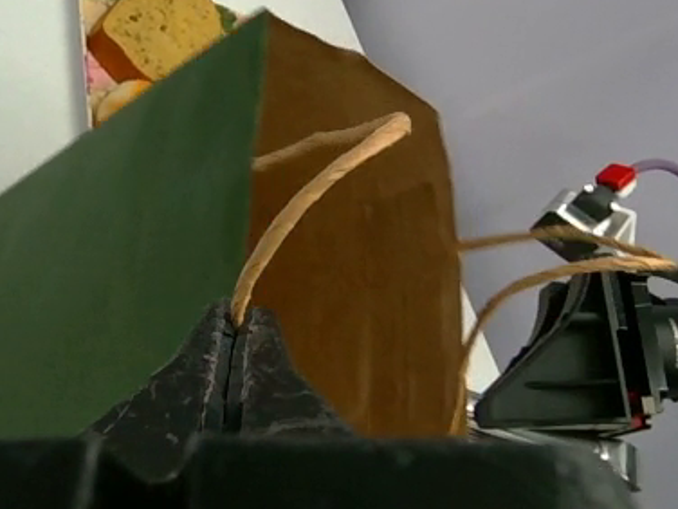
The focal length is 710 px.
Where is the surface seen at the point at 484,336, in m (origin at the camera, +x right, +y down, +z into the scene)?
(0.172, 0.098, 0.874)

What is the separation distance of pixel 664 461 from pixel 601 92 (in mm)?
407

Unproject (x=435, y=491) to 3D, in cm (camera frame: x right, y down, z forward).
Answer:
(0.4, 1.1, 3.3)

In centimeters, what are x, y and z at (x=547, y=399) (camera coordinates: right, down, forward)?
(11.6, 8.2, 41.3)

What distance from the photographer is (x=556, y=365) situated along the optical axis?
16.50 inches

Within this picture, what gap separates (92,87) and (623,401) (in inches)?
16.01

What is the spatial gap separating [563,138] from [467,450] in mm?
781

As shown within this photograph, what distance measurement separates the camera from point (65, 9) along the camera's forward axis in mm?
515

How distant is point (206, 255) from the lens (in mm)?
188

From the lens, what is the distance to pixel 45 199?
0.305m

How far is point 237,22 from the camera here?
644 millimetres

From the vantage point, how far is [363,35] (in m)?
0.862

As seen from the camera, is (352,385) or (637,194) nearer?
(352,385)

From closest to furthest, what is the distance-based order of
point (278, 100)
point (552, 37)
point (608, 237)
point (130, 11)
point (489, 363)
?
1. point (278, 100)
2. point (608, 237)
3. point (130, 11)
4. point (552, 37)
5. point (489, 363)

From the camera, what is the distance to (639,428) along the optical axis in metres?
0.415

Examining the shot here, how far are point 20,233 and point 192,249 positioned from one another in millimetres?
166

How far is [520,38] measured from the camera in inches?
30.10

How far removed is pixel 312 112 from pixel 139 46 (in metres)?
0.312

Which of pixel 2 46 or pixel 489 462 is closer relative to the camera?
pixel 489 462

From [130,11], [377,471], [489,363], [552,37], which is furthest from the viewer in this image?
[489,363]

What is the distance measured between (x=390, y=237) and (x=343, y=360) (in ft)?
0.164

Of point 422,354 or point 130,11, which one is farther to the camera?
point 130,11

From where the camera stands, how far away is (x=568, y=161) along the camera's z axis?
2.542 feet
